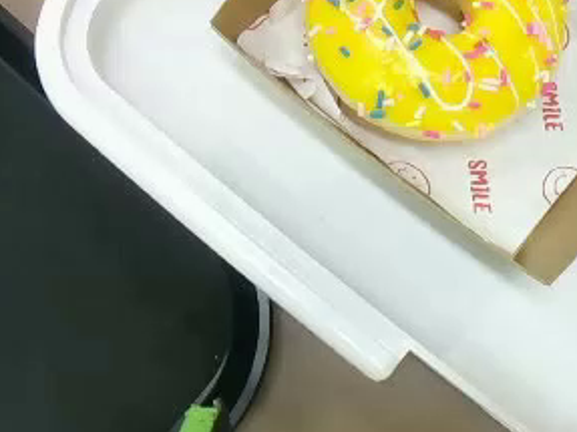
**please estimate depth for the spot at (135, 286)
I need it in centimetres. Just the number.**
25.6

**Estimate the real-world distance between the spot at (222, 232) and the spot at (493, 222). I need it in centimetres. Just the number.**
8.7

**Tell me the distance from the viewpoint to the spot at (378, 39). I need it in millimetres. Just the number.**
214

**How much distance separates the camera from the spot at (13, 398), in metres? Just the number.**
0.257

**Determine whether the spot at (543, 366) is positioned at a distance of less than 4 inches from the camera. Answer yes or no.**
No.

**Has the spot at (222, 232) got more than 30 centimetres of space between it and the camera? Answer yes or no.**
No.

